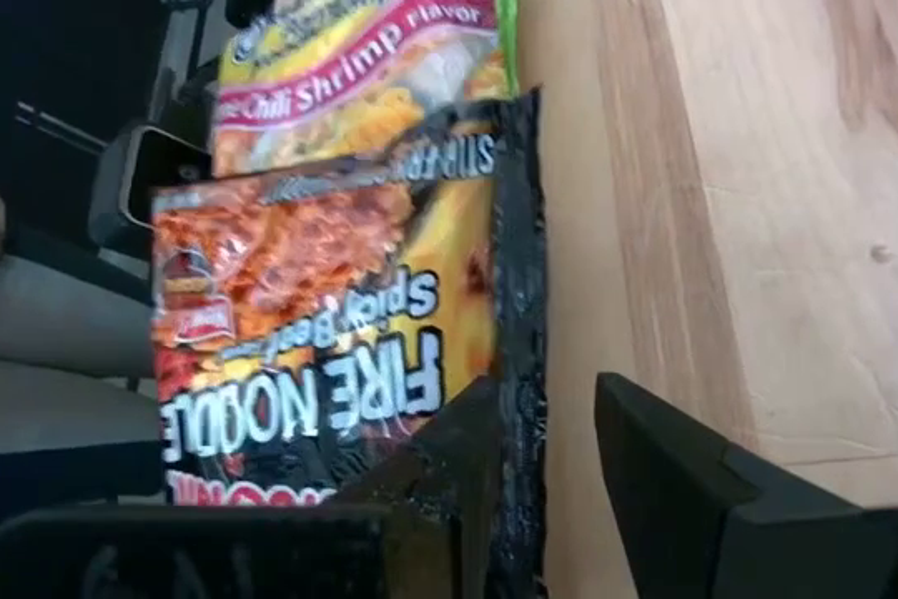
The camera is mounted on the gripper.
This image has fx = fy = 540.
<question>Is the dark Fire Noodle packet seen at [326, 316] positioned to the left or right of the gripper in this frame?</question>
<answer>Left</answer>
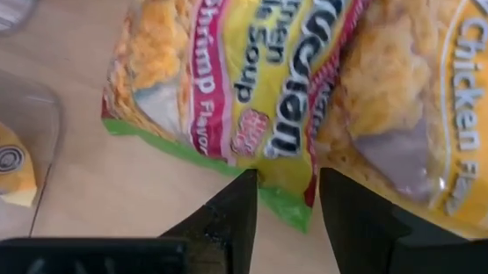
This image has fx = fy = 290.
<question>Is the green-edged shrimp packet seen at [214, 75] positioned to the left or right of the gripper in this frame?</question>
<answer>Left</answer>
